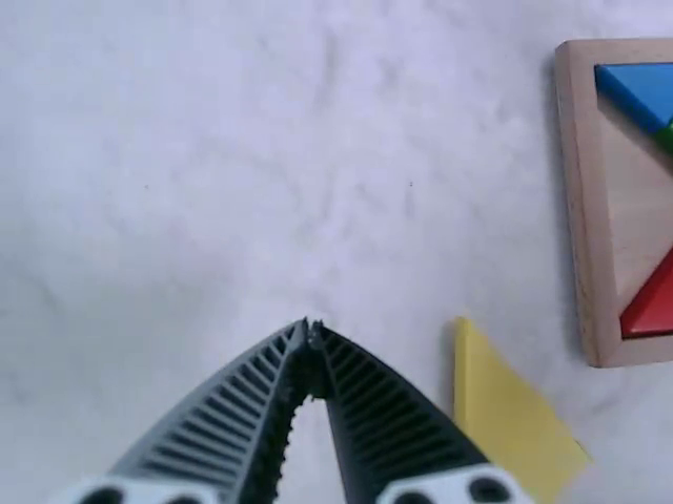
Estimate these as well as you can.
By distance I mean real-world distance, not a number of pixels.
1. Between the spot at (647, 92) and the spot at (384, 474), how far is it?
0.173 m.
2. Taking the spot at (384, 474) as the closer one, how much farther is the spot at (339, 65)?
0.089 m.
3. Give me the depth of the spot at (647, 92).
0.176 m.
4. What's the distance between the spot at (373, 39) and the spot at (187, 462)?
0.152 m.
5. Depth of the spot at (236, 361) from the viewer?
0.109 m.
